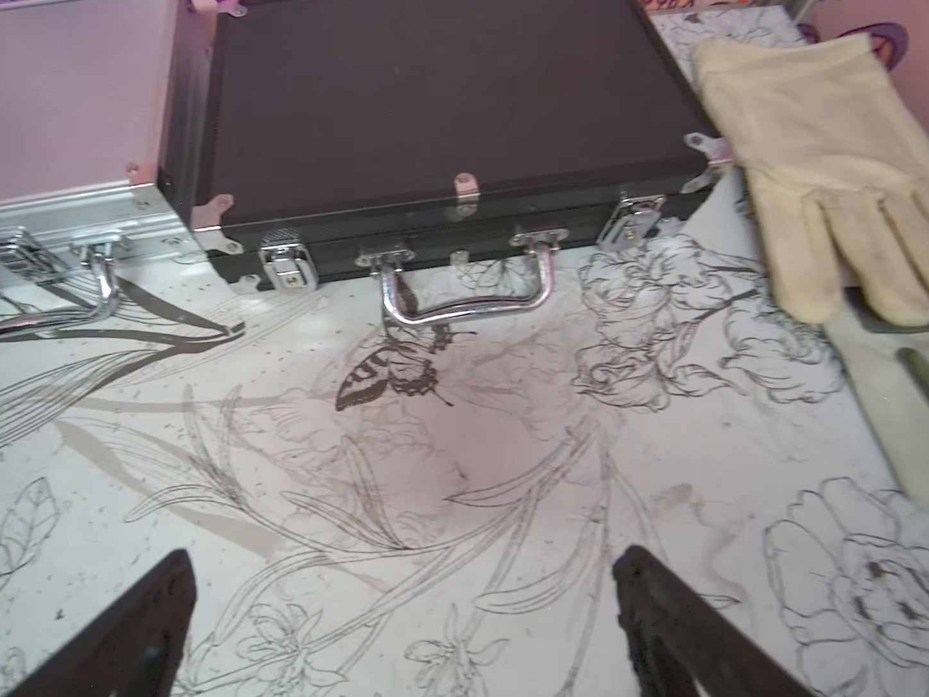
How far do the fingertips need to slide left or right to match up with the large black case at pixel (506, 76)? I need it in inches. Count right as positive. +2.5
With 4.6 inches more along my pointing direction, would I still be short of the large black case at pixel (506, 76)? Yes.
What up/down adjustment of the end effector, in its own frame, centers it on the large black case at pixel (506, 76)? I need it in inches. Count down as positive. -3.9
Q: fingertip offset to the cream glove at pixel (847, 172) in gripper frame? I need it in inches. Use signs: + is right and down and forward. (+11.2, -1.9, +9.1)
